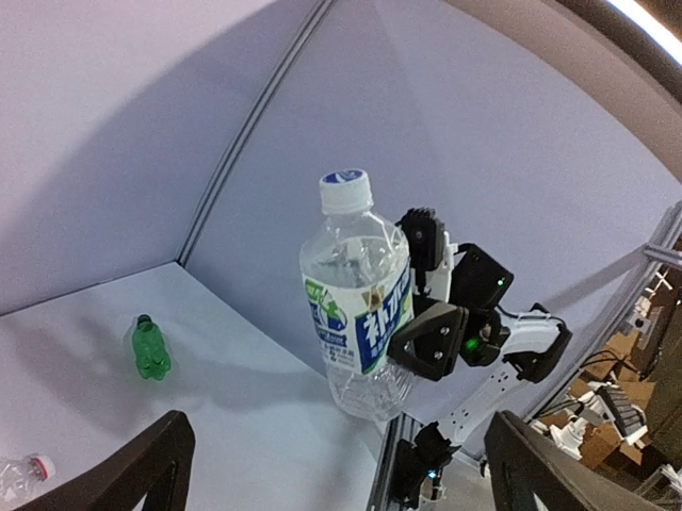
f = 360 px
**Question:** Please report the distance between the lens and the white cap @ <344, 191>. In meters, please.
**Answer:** approx. 0.204 meters

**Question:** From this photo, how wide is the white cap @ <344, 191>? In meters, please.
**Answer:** approx. 0.029 meters

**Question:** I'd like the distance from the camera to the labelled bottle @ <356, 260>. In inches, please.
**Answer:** approx. 8.3 inches

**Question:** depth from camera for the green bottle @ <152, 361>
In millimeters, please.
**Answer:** approx. 526 millimeters

